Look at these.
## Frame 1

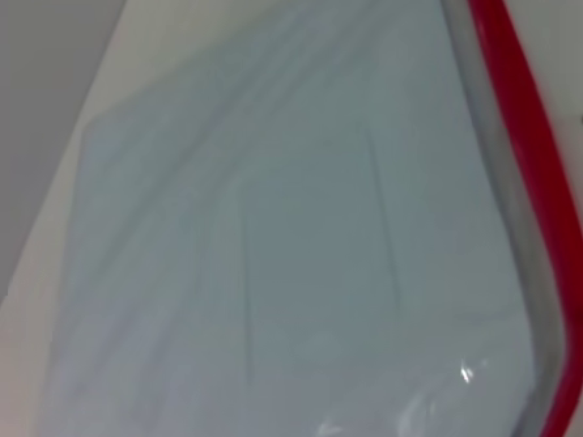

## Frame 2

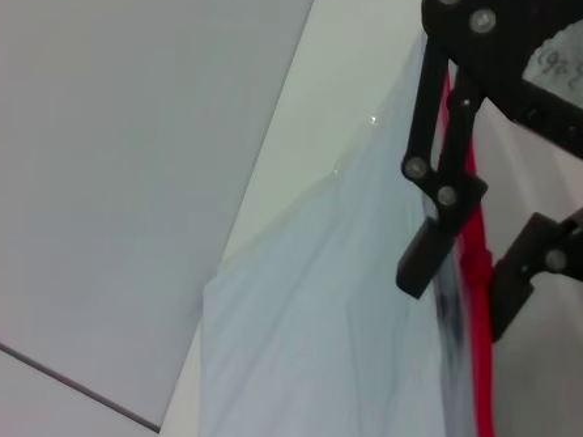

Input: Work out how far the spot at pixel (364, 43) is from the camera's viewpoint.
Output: Close to 0.572 m.
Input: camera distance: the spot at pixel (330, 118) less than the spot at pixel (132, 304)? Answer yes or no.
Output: No.
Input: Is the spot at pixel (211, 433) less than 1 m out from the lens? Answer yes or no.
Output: Yes.
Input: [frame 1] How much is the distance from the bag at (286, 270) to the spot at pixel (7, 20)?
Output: Best guess: 0.244 m.
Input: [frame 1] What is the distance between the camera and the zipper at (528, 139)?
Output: I'd say 0.278 m.
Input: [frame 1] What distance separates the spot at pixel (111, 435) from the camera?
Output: The depth is 0.327 m.
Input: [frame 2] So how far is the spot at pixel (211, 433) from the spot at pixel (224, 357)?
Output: About 0.048 m, straight-line.
